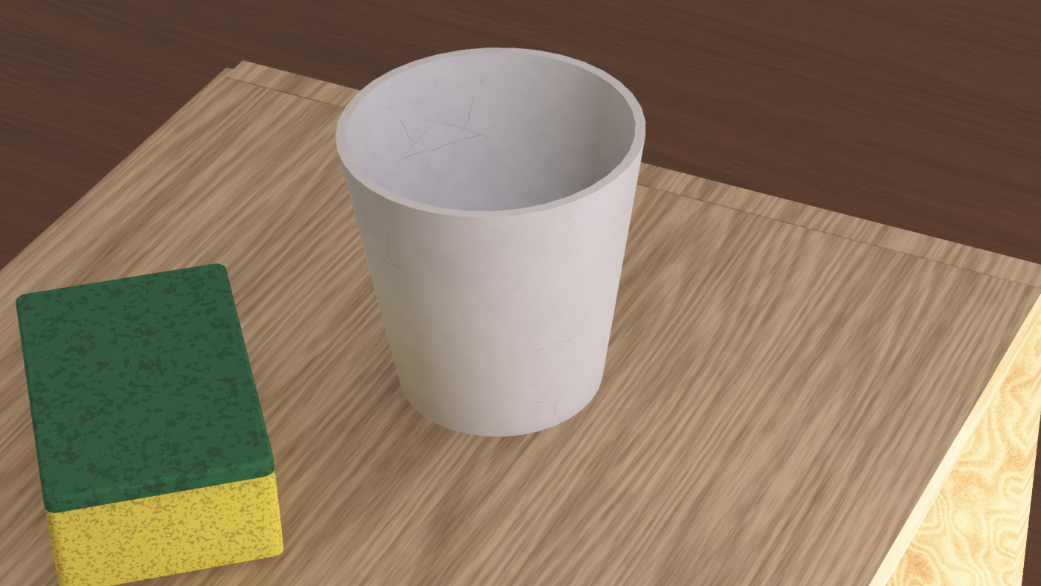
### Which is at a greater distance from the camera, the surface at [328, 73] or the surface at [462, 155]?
the surface at [328, 73]

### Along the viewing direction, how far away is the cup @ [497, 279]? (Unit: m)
~0.75 metres

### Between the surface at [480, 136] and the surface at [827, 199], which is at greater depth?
the surface at [827, 199]

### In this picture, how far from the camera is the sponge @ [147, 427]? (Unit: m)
~0.75 metres

